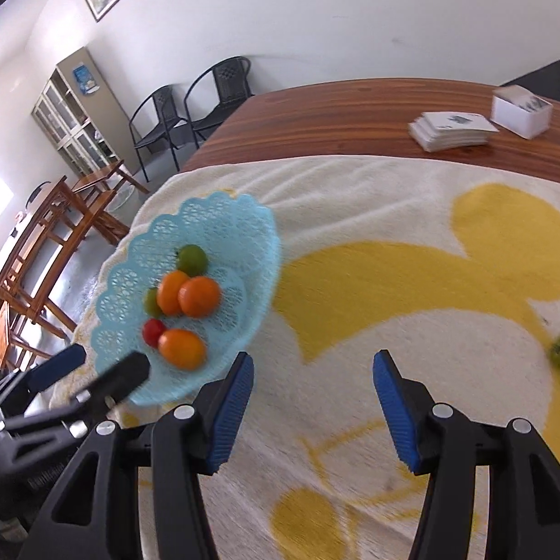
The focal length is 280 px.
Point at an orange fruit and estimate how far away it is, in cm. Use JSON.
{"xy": [200, 294], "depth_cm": 22.5}
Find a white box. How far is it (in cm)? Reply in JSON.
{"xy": [517, 109], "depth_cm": 26.8}
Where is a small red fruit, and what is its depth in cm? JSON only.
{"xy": [152, 329], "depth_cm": 23.2}
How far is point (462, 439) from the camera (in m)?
0.06
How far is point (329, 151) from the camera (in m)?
0.36
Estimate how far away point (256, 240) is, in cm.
25.1
